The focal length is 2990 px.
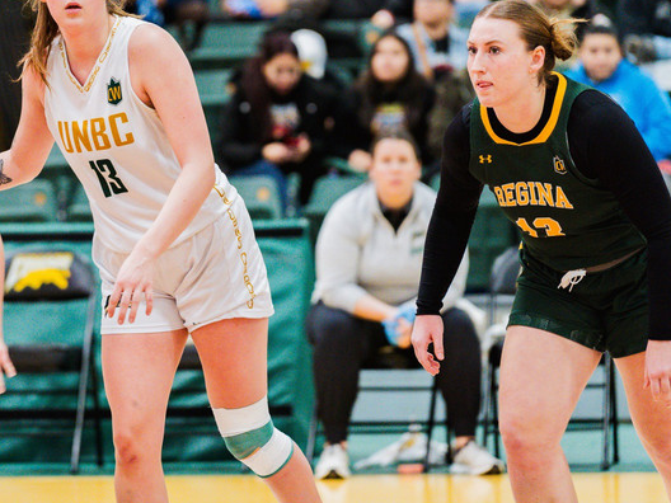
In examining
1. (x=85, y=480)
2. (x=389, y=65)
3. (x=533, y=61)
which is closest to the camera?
(x=533, y=61)

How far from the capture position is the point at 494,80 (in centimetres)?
638

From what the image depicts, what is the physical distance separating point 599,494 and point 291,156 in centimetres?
493

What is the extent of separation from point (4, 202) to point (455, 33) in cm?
271

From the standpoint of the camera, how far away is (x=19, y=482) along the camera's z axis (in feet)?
40.7

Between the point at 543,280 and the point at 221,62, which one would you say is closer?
the point at 543,280

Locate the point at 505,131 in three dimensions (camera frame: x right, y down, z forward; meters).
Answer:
(0.37, -0.26, 6.56)

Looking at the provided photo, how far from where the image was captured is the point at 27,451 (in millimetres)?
13473

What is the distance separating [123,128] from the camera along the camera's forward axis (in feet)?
21.7

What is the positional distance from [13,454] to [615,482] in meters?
3.08

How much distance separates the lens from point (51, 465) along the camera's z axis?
13333mm

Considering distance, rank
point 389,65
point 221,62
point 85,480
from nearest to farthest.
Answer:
point 85,480 → point 389,65 → point 221,62

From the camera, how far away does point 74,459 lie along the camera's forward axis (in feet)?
41.3

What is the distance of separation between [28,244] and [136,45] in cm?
694

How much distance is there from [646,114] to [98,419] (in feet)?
11.0

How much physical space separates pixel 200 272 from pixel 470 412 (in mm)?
5508

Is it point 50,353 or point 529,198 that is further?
point 50,353

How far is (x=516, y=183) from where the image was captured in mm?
6589

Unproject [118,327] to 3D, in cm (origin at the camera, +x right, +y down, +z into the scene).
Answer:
(-49, 17, 675)

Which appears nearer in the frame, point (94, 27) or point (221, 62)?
point (94, 27)

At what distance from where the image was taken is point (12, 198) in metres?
16.1

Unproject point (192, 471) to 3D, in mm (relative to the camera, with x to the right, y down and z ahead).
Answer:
(-609, 939, 12734)

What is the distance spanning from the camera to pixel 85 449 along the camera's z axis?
13.5 metres
